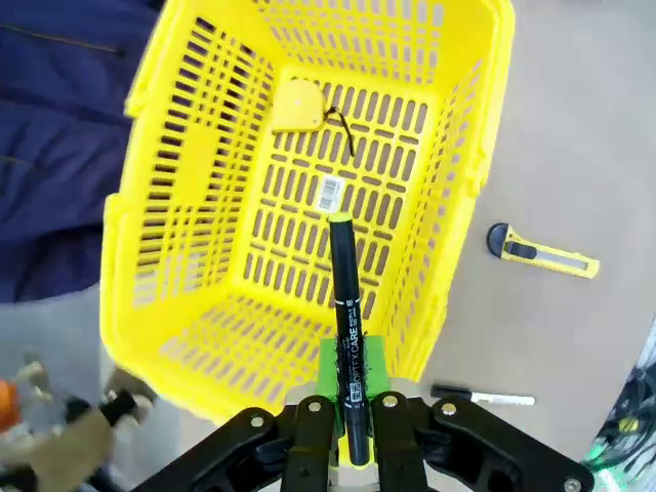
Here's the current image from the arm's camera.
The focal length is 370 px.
1. distance the basket at (145, 196) and the pen at (343, 309)
Roughly is fine.
Roughly 23 centimetres.
2. Along the viewing direction, how far away is the tape measure at (298, 106)? Roughly is fine.
Roughly 38 centimetres.
3. The pen at (343, 309) or the spot at pixel (231, 342): which one is farther away from the camera?
The spot at pixel (231, 342).
4. Estimate how far from the lens the basket at (145, 196) is. Roughly is fine.
Roughly 28 centimetres.
5. Let me check the distance from the tape measure at (298, 106) to the spot at pixel (65, 380). Roughly is fine.
Roughly 248 centimetres.
